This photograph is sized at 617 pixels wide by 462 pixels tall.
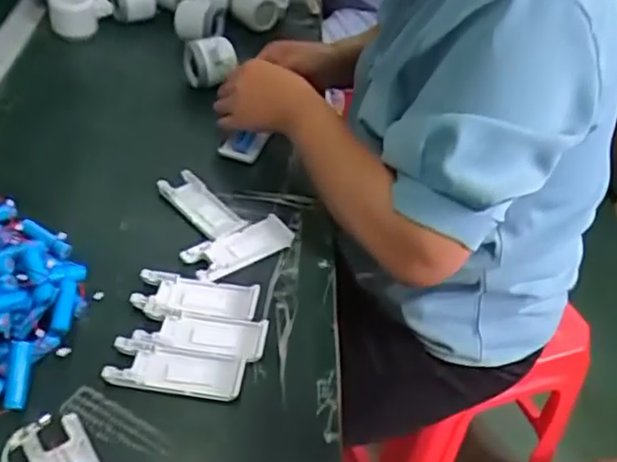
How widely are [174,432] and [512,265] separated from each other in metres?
0.399

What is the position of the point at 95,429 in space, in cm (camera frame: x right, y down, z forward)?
(-15.7, 14.6, 48.2)

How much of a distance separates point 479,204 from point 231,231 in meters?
0.240

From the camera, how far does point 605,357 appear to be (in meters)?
1.703

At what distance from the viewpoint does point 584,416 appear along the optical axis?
168.1 centimetres

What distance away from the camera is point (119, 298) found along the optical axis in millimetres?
574

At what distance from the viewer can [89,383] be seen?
1.672 ft

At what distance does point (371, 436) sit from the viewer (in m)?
0.806

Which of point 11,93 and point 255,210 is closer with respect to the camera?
point 255,210

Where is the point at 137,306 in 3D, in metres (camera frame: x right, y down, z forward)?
(-0.147, 0.065, 0.562)

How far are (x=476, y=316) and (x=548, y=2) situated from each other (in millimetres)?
349

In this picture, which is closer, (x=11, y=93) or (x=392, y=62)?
(x=392, y=62)

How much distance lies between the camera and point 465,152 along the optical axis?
21.11 inches

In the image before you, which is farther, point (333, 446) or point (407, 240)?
point (407, 240)

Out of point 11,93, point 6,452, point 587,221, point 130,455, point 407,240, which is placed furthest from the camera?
point 11,93

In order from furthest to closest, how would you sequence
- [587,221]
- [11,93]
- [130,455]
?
[11,93] > [587,221] > [130,455]

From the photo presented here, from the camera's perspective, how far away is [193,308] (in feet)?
1.854

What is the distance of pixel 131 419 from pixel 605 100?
48.9 cm

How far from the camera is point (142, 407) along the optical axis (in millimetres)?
500

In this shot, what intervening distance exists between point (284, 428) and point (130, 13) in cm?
74.7

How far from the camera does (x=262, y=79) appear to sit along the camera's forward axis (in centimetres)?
66.0

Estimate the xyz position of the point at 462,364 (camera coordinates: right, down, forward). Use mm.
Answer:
(178, 154, 755)

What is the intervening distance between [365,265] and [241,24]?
0.427m
